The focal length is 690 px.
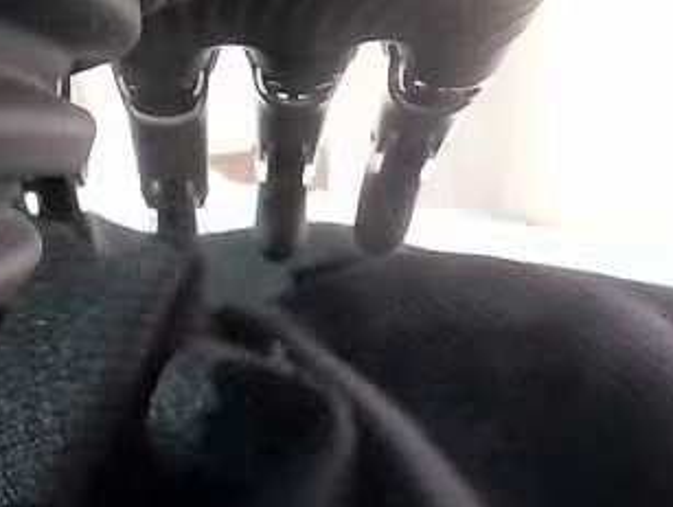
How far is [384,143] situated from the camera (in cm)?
14.3

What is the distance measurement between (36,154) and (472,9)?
2.66 inches

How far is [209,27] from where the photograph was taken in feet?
0.345

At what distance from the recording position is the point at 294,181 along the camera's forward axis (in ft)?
0.461

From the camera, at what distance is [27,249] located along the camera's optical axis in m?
0.067

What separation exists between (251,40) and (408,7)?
23 mm

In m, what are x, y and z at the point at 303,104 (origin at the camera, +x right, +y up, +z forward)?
(-0.007, 0.026, 0.132)

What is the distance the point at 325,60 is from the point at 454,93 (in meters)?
0.027

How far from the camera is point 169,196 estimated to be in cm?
13.6

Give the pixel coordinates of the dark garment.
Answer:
(531, 483)

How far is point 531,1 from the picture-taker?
11.3 cm

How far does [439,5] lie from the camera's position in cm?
10.6

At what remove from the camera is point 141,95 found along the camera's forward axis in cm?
12.5

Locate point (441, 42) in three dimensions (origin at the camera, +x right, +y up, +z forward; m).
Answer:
(0.015, 0.030, 0.114)
